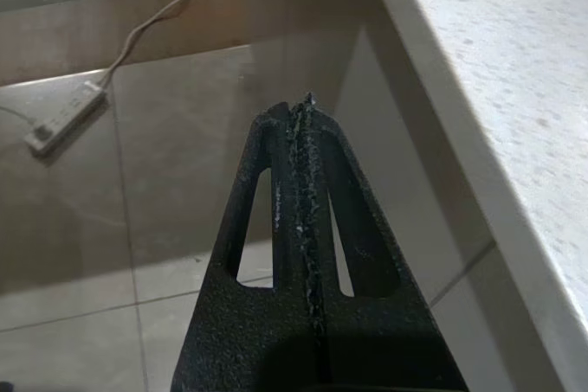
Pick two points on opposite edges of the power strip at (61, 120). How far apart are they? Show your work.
Physical size: about 21.3 cm
Opposite edges: (31, 149), (99, 85)
Size in pixels = sqrt((99 - 31)^2 + (149 - 85)^2) = 93 px
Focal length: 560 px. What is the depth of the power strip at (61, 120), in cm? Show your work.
Depth = focal length * physical size / size in pixels = 560 * 21.3 / 93 = 128.3 cm
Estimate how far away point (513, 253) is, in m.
0.30
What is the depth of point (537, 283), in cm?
27.7
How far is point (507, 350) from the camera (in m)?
0.36
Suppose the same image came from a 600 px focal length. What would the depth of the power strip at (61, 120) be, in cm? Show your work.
Depth = focal length * physical size / size in pixels = 600 * 21.3 / 93 = 137.4 cm
